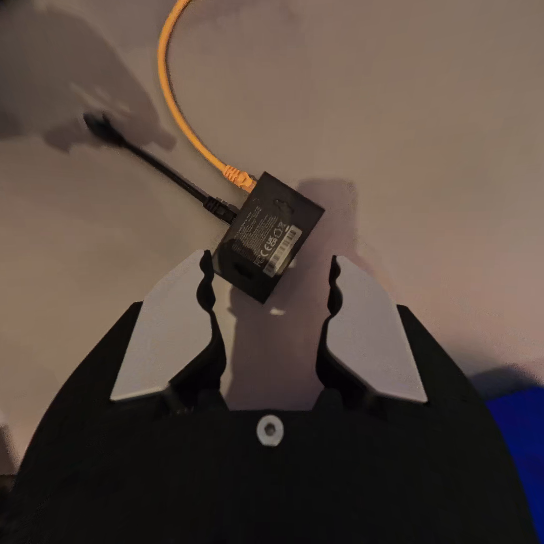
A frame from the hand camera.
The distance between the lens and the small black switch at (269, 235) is 16.7 centimetres.
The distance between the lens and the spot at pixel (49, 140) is 20.0 centimetres.
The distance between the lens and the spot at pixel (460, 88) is 17.1 centimetres.
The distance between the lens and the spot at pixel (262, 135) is 18.5 centimetres.
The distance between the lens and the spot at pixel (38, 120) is 20.0 centimetres.
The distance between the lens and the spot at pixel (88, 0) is 18.9 centimetres.
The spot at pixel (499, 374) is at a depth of 18.1 centimetres.
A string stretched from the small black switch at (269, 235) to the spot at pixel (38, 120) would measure 23.1 centimetres.
